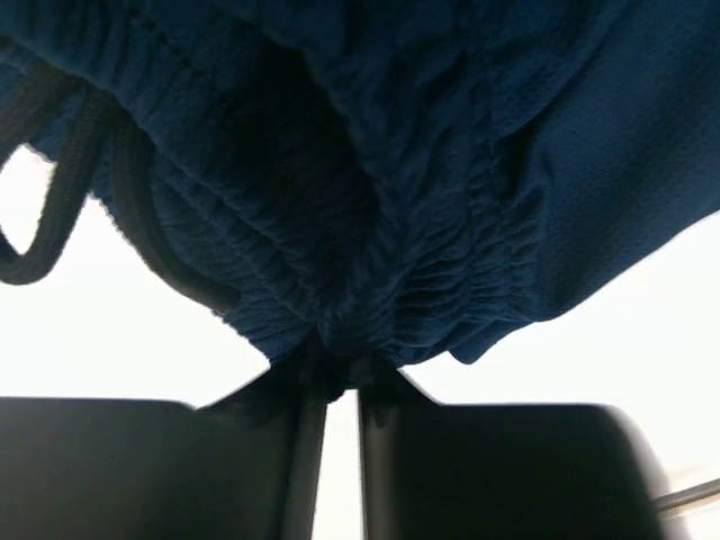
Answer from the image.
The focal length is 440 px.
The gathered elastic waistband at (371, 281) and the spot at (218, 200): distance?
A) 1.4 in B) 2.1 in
A)
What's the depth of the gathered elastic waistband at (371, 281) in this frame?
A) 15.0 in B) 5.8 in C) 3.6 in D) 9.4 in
C)
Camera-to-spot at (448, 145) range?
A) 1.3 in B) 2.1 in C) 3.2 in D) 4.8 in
C)
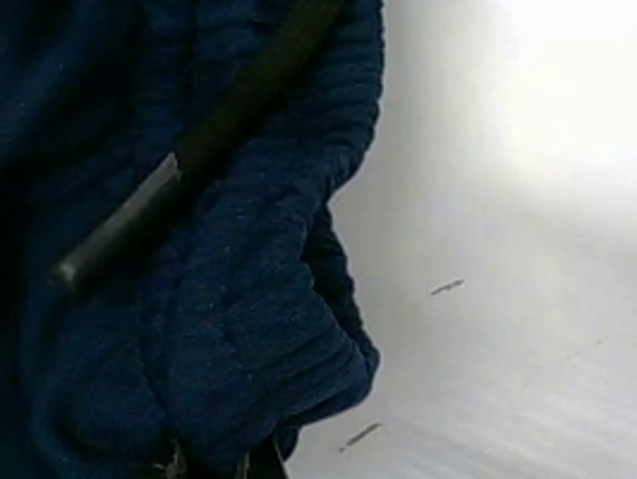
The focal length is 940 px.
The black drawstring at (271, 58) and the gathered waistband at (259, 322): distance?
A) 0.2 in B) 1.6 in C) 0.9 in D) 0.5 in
B)
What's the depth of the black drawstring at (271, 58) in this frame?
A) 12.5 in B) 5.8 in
B)
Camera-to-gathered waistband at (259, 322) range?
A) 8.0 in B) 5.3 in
B)
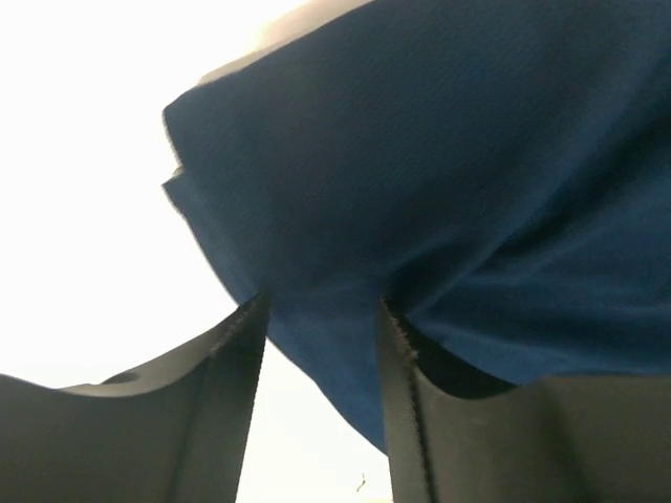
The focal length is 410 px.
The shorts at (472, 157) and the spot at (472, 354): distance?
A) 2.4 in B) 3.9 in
B)
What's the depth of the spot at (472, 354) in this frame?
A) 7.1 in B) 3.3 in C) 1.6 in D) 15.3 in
A)
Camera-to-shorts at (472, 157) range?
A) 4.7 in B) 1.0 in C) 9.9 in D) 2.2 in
A)
